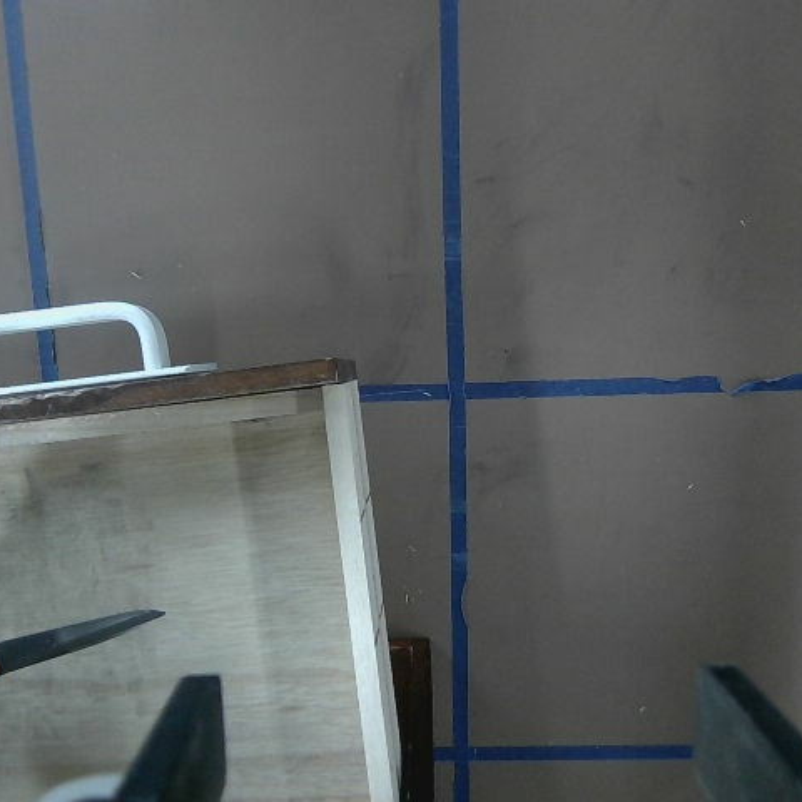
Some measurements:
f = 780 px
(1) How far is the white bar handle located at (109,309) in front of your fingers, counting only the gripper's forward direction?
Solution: 16.5 cm.
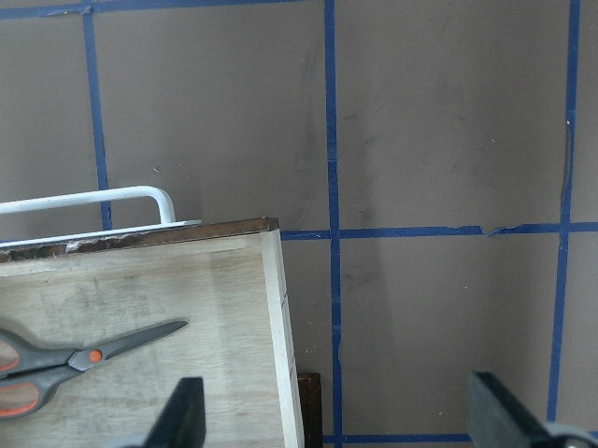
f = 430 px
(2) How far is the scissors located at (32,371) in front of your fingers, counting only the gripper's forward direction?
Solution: 18.8 cm.
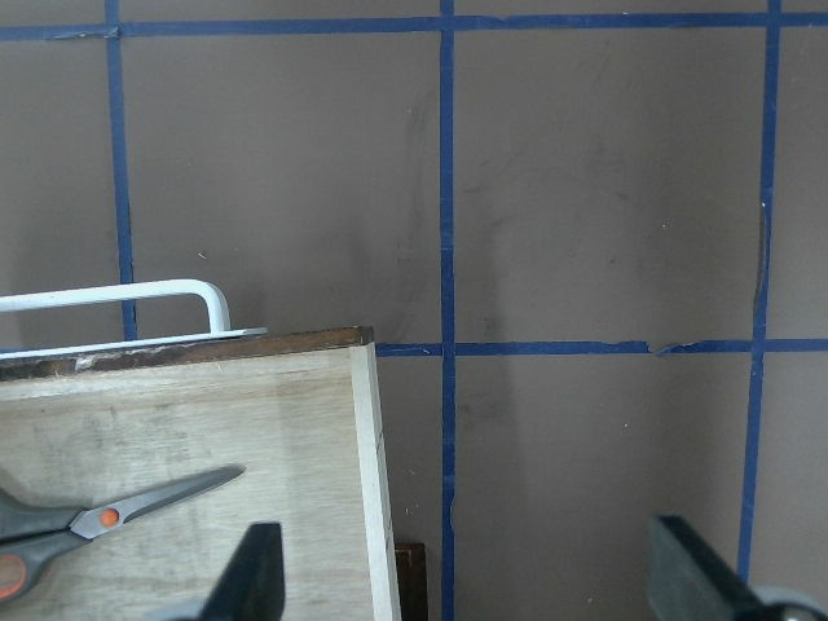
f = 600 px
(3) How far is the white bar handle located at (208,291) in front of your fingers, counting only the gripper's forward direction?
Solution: 16.2 cm.
